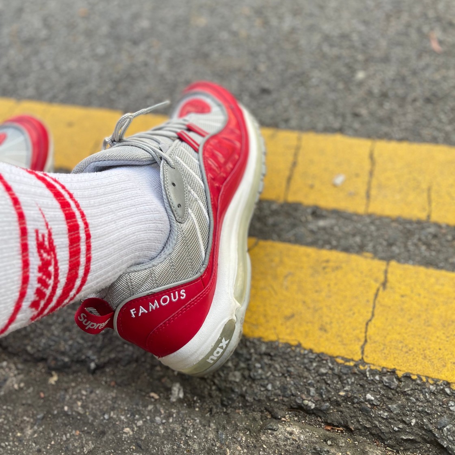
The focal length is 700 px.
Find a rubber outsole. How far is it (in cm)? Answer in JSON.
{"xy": [242, 284], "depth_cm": 62.8}
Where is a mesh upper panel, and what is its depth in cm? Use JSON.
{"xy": [182, 234], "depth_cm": 57.7}
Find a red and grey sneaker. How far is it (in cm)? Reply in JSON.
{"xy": [198, 239], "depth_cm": 59.0}
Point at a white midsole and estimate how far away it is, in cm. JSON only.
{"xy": [225, 268], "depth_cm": 62.4}
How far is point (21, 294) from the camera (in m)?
0.488
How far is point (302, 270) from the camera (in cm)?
69.1
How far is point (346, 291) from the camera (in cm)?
66.7
